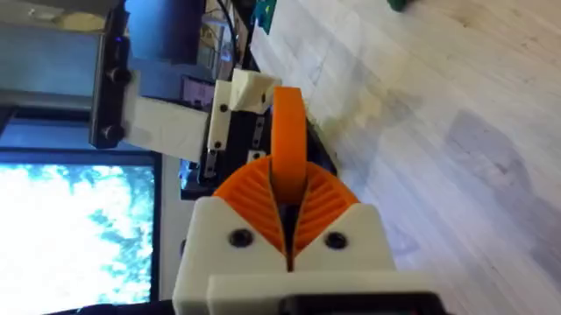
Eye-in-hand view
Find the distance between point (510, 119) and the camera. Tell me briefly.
Point (510, 119) sits about 23.9 cm away.
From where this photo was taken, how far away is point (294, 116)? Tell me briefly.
It's about 19.1 cm away.
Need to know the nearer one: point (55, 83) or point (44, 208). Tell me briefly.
Going with point (44, 208).
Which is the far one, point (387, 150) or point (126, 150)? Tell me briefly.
Point (126, 150) sits farther back.
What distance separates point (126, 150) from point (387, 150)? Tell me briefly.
Around 324.8 cm.
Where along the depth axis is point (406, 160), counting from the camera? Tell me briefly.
I'd estimate 34.0 cm.
